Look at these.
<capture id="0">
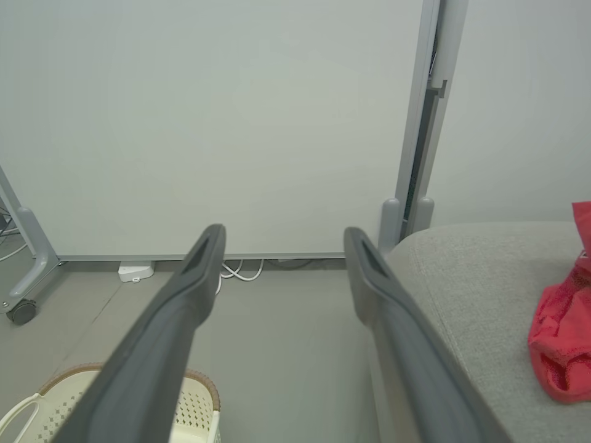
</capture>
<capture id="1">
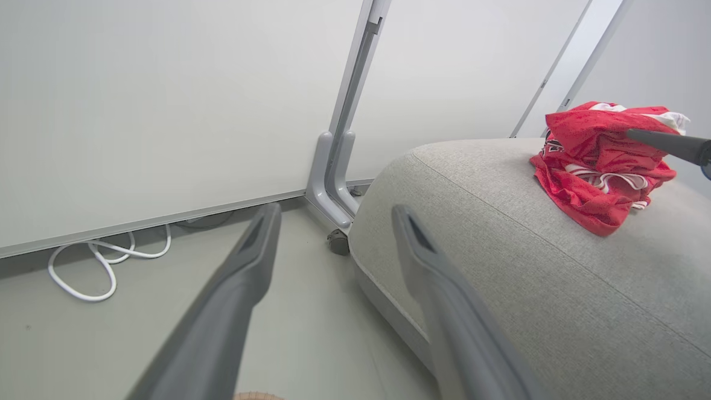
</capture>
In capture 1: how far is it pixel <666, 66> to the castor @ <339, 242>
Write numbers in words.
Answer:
forty-eight inches
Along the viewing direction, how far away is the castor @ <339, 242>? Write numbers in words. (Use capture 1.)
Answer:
twenty-eight inches
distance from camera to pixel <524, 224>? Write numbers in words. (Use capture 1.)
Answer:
fourteen inches
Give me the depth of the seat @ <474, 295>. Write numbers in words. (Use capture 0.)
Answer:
twelve inches
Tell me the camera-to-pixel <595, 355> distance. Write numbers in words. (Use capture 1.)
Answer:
twelve inches
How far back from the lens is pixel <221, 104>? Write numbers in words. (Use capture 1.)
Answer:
twenty inches
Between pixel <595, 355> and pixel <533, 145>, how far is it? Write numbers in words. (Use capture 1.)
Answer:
sixteen inches
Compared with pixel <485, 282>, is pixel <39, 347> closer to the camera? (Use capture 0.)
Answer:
no
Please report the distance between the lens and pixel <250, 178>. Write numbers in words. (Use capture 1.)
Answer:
twenty-five inches
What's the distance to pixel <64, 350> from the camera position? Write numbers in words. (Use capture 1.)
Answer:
sixteen inches
